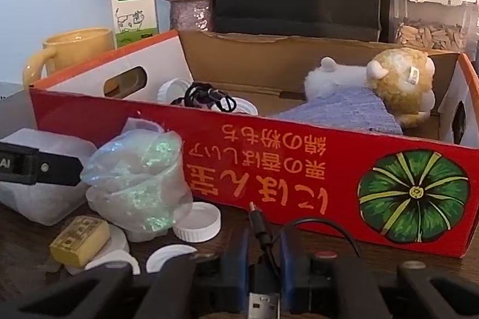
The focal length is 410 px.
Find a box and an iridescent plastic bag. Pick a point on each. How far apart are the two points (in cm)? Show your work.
Box: pixel (262, 162), depth: about 22.5 cm
Iridescent plastic bag: pixel (137, 178), depth: about 20.7 cm
Gap in the image plane: about 6.7 cm
Depth gap = 22.5 - 20.7 = 1.8 cm
Distance = sqrt(gap in the image plane^2 + depth gap^2) = sqrt(6.7^2 + 1.8^2) = 6.9 cm
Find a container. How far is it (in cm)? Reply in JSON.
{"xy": [39, 205], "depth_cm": 22.6}
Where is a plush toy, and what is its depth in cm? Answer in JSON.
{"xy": [393, 80], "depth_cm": 29.5}
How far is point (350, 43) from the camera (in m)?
0.400
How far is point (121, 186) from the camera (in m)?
0.206
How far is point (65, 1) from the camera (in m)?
0.888
